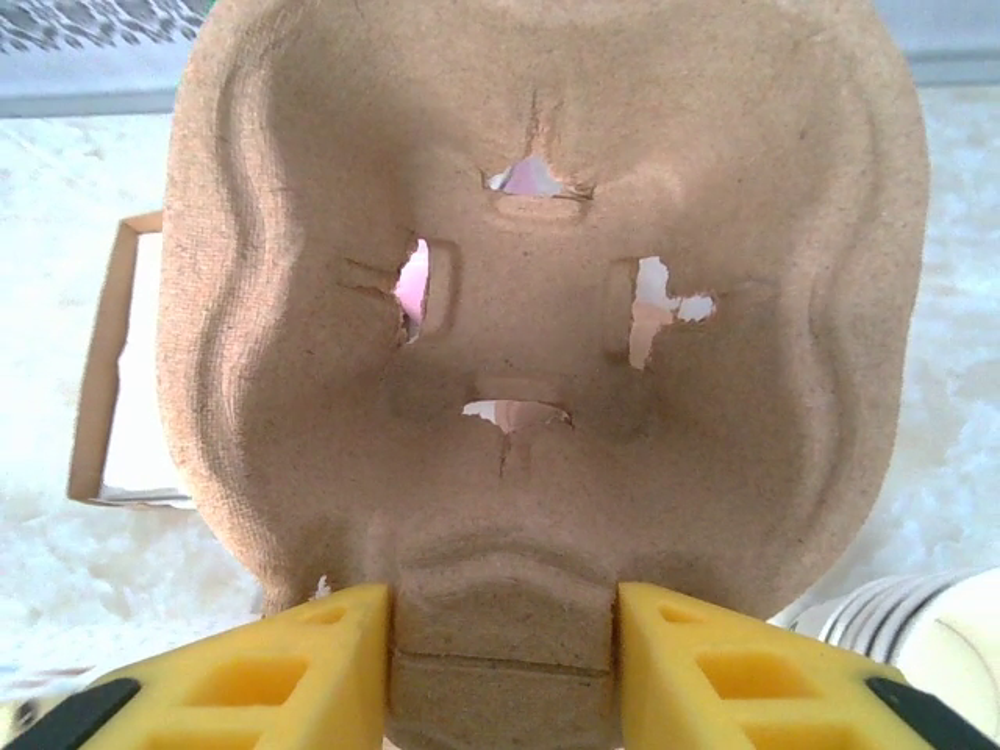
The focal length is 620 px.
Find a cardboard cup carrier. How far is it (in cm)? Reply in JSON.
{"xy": [539, 313], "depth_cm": 12.7}
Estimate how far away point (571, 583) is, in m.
0.086
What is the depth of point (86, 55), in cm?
55.8
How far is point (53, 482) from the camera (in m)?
0.454
